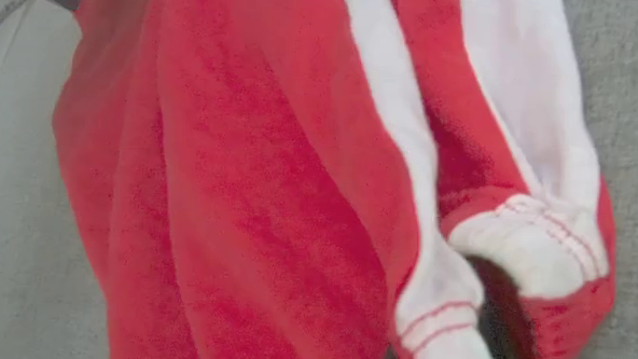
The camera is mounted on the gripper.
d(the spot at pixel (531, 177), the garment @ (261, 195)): 0.07m
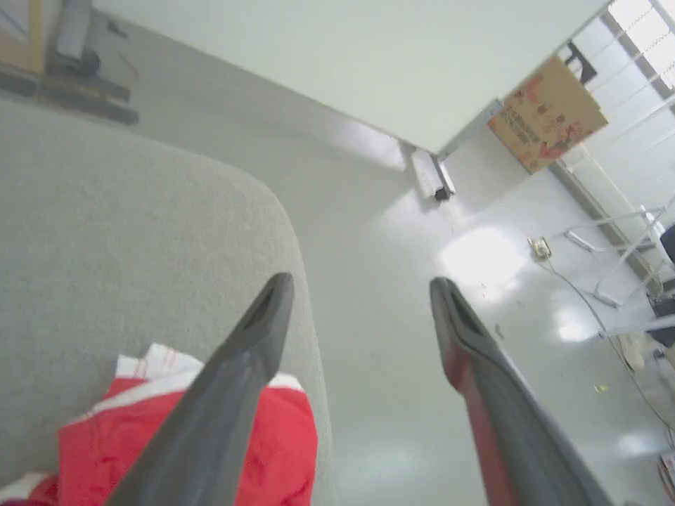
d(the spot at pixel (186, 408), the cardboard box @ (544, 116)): 2.43m
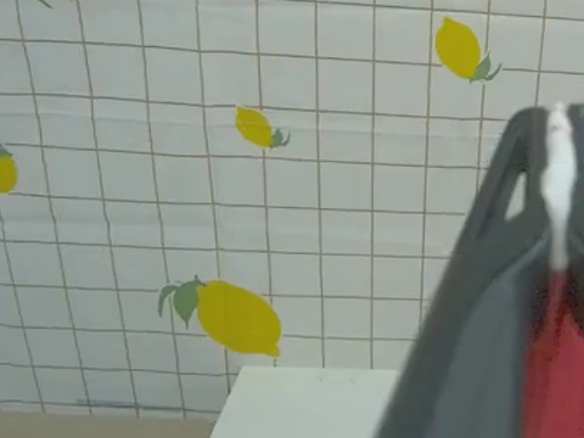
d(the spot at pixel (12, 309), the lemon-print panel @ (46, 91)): 0.25m
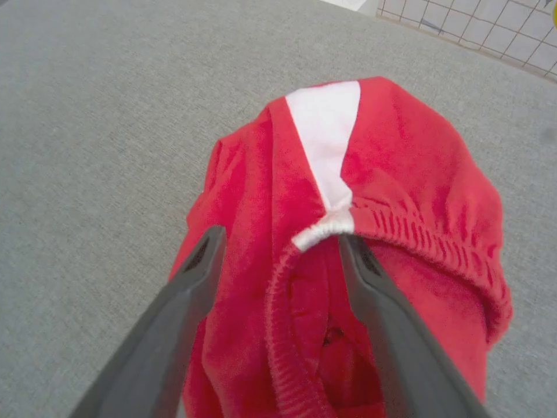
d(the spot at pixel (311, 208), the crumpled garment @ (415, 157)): 0.05m
